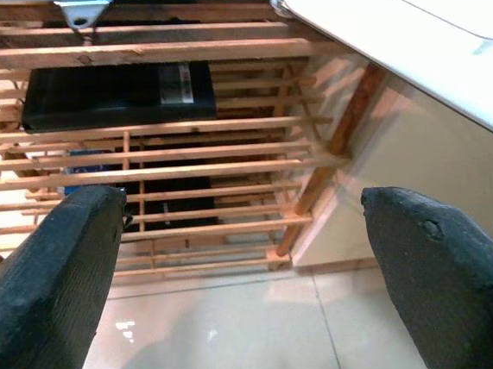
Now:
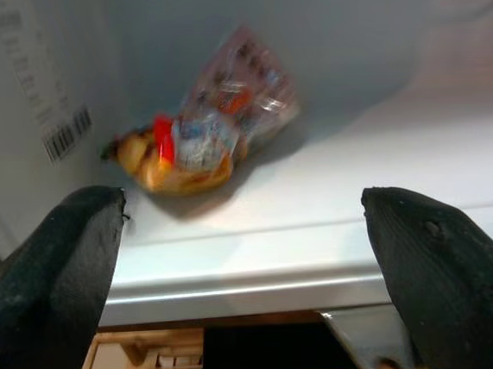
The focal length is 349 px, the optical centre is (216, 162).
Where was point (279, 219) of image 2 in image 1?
out of view
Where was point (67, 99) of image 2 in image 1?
out of view
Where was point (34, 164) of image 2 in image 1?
out of view
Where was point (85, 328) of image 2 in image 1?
on the gripper
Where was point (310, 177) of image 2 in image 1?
out of view
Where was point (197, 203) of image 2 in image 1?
out of view
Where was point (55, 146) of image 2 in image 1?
out of view
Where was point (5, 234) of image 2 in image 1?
out of view
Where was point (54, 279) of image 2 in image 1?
on the gripper
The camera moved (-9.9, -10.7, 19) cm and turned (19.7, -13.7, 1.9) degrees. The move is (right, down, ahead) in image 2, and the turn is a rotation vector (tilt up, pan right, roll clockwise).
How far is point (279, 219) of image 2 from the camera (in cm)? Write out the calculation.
In image 1: out of view, so can't triangulate
Estimated depth ≈ 20.1 cm
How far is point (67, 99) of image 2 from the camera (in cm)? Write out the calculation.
In image 1: out of view, so can't triangulate
Estimated depth ≈ 25.4 cm
